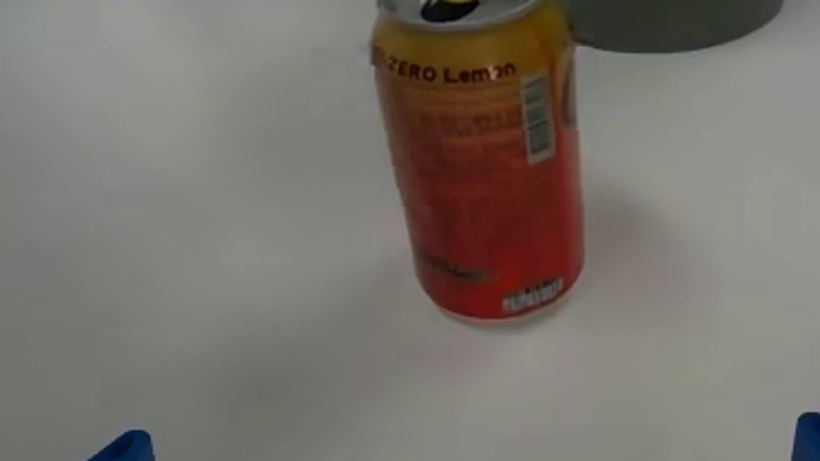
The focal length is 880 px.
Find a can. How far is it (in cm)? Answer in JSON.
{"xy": [479, 136], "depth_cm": 26.5}
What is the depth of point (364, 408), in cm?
30.1
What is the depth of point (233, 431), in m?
0.30
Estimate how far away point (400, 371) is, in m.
0.31
